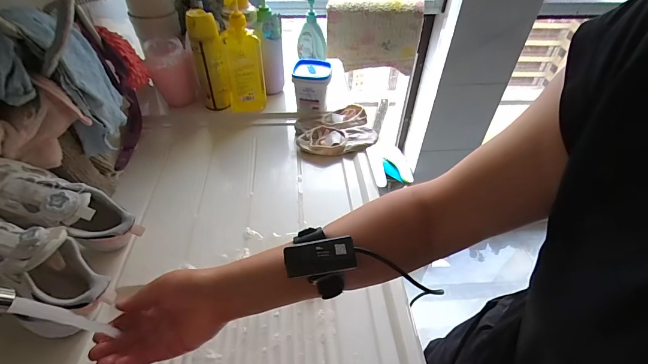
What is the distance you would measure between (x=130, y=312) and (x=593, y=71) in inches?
18.77

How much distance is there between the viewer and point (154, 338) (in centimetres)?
37.4

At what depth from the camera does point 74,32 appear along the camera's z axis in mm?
506

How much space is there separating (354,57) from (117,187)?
819 millimetres

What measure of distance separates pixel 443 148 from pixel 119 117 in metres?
1.128

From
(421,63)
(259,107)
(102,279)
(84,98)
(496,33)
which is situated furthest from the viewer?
(421,63)

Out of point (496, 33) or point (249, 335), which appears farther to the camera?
point (496, 33)

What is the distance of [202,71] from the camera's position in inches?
30.45

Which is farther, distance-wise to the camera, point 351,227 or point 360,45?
point 360,45

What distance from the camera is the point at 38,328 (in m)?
0.428

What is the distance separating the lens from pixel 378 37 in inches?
42.67

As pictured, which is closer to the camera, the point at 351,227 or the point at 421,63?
the point at 351,227

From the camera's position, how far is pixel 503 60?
111.7 cm

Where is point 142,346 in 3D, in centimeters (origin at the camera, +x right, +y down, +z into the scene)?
(-20.0, 18.1, 36.7)

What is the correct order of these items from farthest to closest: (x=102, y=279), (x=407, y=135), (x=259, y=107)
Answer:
1. (x=407, y=135)
2. (x=259, y=107)
3. (x=102, y=279)

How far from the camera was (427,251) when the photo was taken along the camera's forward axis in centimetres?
38.0

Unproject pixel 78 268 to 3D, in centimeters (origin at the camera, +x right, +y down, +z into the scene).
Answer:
(-33.1, 11.7, 45.1)

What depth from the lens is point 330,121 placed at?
0.828 m

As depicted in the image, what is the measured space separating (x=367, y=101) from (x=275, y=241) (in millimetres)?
1185

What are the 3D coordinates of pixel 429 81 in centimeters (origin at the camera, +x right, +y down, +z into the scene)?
(42.4, -40.5, 134.9)

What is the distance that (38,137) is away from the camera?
50.2 cm

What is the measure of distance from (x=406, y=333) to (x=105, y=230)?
1.552 ft

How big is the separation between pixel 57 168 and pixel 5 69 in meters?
0.162
